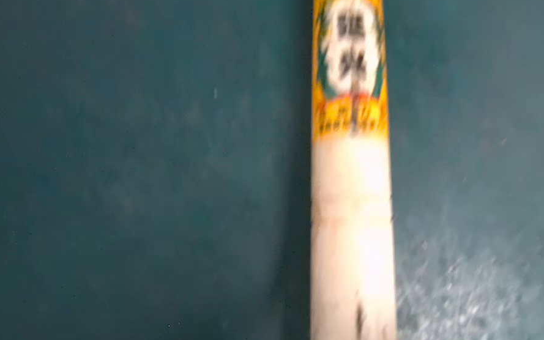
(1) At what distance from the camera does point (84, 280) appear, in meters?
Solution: Approximately 0.12 m.
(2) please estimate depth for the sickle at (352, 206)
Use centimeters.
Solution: I'd estimate 11 cm.
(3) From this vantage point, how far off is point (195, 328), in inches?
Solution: It's about 5 in away.
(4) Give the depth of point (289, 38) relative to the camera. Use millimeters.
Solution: Roughly 136 mm from the viewpoint.
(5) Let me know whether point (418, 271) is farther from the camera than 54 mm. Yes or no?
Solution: yes
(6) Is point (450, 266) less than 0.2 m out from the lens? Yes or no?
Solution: yes
